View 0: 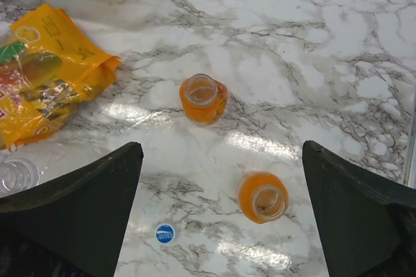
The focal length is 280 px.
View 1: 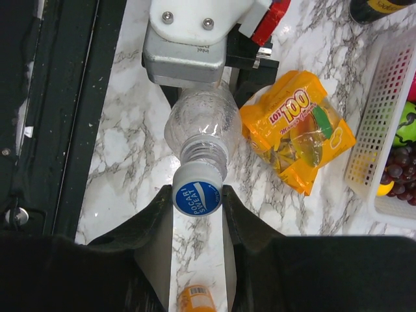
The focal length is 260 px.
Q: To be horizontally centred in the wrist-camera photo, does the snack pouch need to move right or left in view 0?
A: right
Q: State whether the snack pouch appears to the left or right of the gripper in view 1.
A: right
